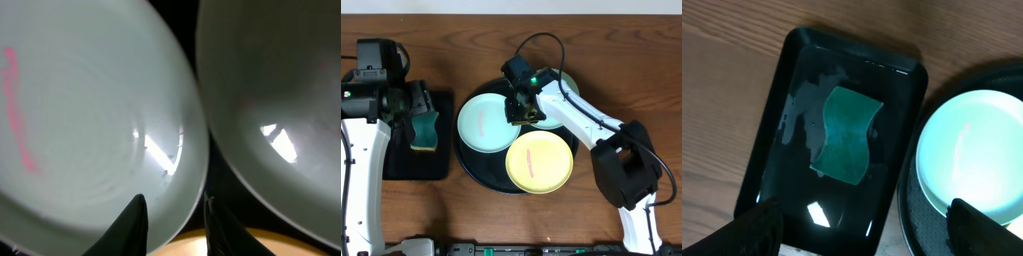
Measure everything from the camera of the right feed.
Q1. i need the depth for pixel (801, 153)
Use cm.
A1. about 33.2 cm

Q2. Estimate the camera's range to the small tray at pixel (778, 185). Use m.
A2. about 0.334 m

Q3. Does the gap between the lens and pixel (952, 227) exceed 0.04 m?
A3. yes

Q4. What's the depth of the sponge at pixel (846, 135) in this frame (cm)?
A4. about 29.8 cm

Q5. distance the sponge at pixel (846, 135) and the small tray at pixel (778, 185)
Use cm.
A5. about 12.7 cm

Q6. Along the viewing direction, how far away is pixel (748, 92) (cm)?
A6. about 33.5 cm

